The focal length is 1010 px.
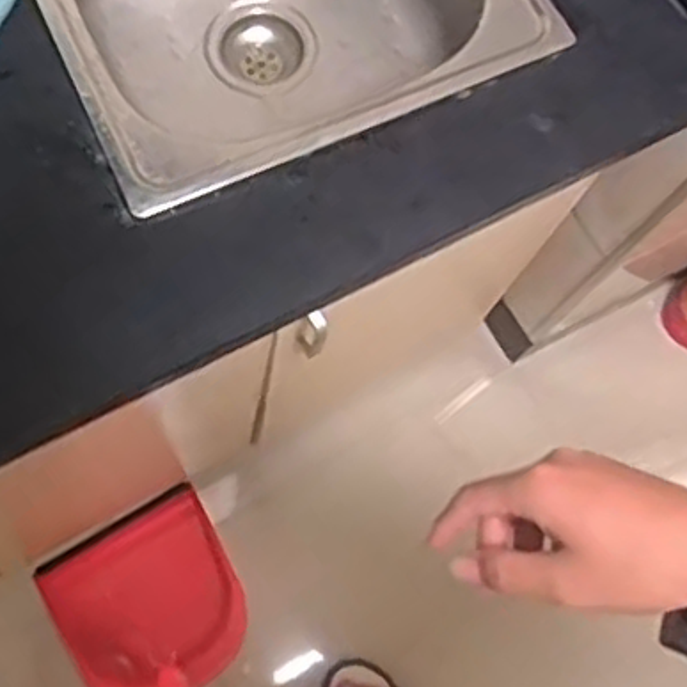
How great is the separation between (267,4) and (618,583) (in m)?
0.684

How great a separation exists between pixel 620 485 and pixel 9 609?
1.092 metres

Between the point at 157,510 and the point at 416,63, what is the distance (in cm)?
79.0

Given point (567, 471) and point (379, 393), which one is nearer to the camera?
point (567, 471)

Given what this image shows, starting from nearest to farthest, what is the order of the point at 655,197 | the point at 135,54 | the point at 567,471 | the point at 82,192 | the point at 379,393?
1. the point at 567,471
2. the point at 82,192
3. the point at 135,54
4. the point at 655,197
5. the point at 379,393

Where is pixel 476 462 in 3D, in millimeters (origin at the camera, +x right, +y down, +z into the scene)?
(197, 175, 1616)

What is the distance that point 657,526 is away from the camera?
0.507 meters

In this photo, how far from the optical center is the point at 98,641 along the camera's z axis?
142.3 cm

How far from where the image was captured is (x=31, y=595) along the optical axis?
4.604 ft

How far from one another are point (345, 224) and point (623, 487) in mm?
347

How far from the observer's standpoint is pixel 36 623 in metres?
1.399

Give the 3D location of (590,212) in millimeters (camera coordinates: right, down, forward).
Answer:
(279, -154, 1189)

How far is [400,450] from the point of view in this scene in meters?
1.648

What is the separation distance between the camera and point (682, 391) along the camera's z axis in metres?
1.724

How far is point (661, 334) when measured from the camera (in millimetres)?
1729

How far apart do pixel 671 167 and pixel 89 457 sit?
869 mm

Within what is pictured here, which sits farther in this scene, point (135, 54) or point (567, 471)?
point (135, 54)

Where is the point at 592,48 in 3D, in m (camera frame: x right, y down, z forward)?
(0.212, -0.254, 0.872)

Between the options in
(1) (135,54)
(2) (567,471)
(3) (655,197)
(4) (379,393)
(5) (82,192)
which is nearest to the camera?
(2) (567,471)

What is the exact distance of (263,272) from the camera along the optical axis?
2.563 feet

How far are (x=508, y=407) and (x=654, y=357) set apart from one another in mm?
265

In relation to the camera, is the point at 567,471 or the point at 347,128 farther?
the point at 347,128

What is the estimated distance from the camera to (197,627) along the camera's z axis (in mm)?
1457
